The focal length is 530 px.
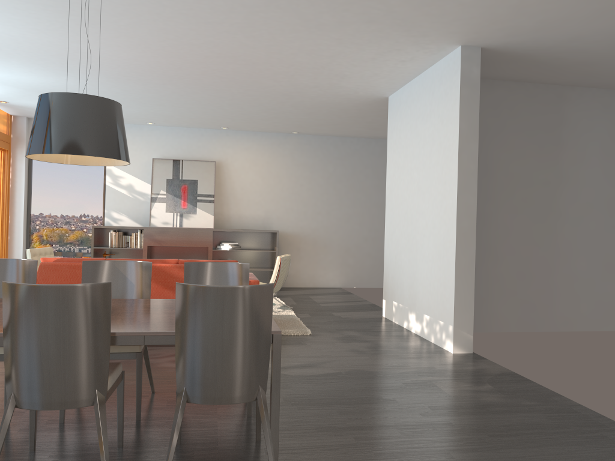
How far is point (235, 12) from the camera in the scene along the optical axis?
476 cm

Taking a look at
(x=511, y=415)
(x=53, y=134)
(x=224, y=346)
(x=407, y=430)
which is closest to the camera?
(x=224, y=346)

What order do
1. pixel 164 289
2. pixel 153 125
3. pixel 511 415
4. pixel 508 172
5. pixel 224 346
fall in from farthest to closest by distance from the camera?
pixel 153 125, pixel 508 172, pixel 164 289, pixel 511 415, pixel 224 346

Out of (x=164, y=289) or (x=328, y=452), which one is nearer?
(x=328, y=452)

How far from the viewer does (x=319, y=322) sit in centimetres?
697

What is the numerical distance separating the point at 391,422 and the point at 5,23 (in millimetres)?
5051

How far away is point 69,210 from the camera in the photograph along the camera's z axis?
10217mm

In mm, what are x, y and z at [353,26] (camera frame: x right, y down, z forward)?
(431, -1875, 4997)

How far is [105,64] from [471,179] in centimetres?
449

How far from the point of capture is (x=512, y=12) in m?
4.60

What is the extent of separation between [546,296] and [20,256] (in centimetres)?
892

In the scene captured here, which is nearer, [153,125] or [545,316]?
[545,316]

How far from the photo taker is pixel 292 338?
19.4 feet

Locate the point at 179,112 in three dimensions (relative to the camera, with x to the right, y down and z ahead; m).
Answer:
(-2.20, -1.94, 9.12)

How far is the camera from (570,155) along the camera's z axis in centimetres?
683

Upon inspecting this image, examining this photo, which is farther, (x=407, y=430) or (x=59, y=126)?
(x=407, y=430)

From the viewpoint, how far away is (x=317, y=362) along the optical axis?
4.93 meters

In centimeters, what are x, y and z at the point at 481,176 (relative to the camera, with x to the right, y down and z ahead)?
(216, -62, 661)

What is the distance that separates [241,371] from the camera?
8.38ft

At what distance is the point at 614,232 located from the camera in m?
6.94

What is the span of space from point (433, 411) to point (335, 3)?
3332mm

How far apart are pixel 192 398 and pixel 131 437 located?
2.63 feet

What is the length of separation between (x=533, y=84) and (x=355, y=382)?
4604 millimetres
